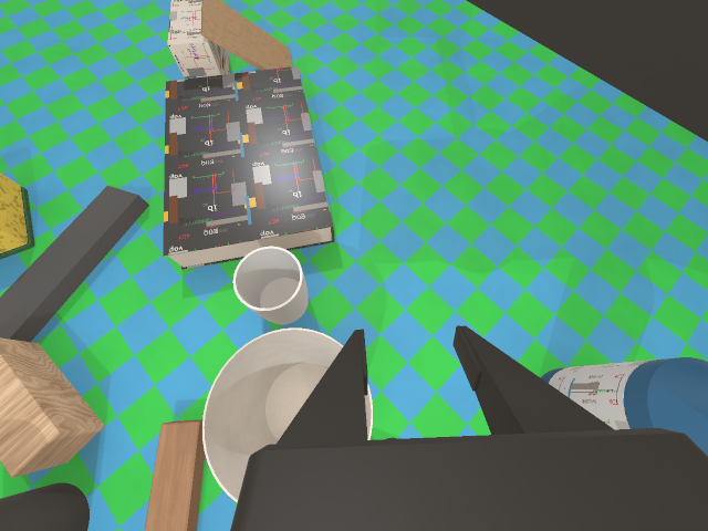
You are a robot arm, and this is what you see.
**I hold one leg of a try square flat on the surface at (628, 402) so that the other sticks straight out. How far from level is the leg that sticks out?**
0 degrees

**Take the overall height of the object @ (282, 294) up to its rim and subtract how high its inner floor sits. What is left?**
5.7 centimeters

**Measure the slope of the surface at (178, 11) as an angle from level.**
0 degrees

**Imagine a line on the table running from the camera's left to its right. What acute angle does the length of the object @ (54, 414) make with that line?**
40 degrees

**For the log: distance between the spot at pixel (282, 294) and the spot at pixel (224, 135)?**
17.3 centimeters

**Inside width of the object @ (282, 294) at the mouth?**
4.5 centimeters

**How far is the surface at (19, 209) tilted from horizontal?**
87 degrees

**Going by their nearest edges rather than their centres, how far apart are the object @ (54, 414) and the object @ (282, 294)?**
13.8 centimeters

